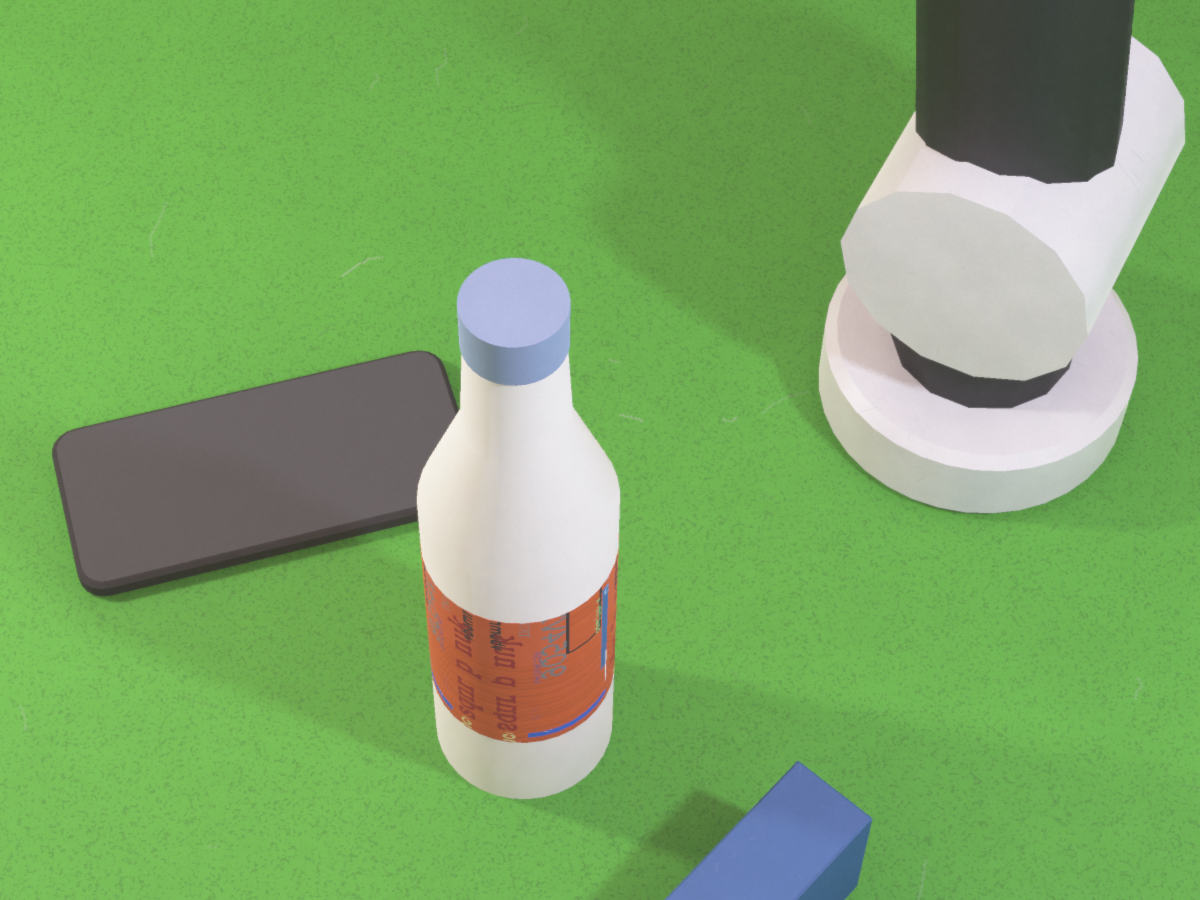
Distance of the bottle at (519, 548) from the lens? -> 71.7 cm
If I'm looking through this camera, how far away is pixel (977, 563)? -> 89.3 cm
Depth reading at the phone at (251, 472)? -> 90.1 cm
Compute the depth of pixel (259, 671) in camera coordinates. -> 86.4 cm
Guess how far pixel (874, 613) is from the lens. -> 88.0 cm
